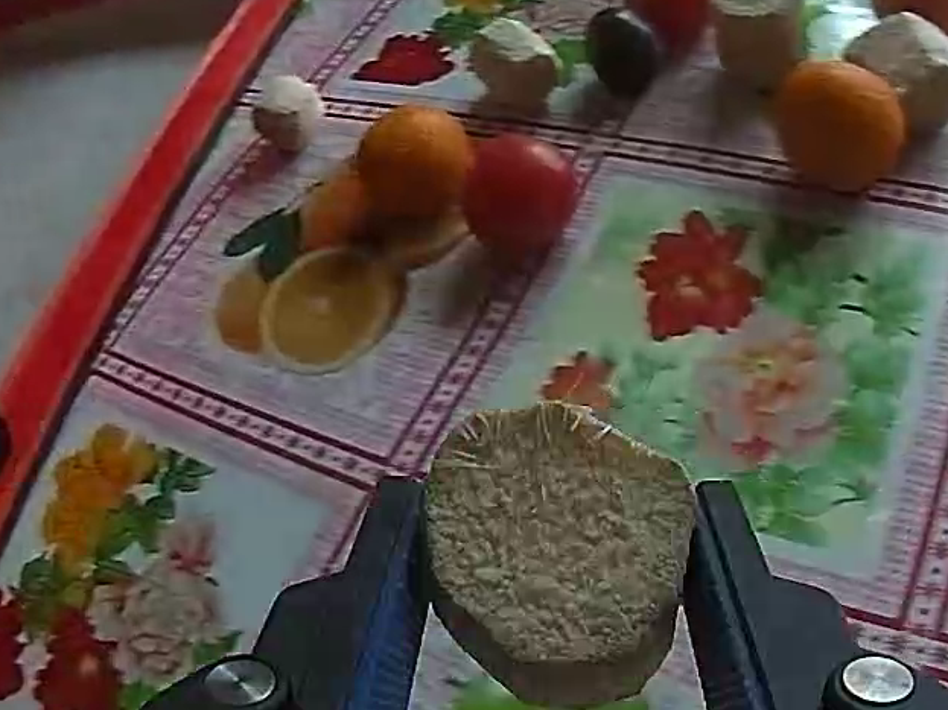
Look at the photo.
If depth keying removed only the more distant of the beige rough-cut fruit chunk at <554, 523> and the dark fruit at <621, 43>, would the dark fruit at <621, 43> stay in the picture?

no

If the two were slid sideways, each keeping its distance from the camera, until they overlapped in the picture, which of the beige rough-cut fruit chunk or the red tomato at <521, 187> would be partly hidden?

the red tomato

Turn the image a quarter turn anticlockwise: which of the red tomato at <521, 187> or the dark fruit at <621, 43> is then nearer the right-hand edge?

the red tomato

To tow the dark fruit at <621, 43> toward the nearer side edge of the picture, do you pull it right?

yes

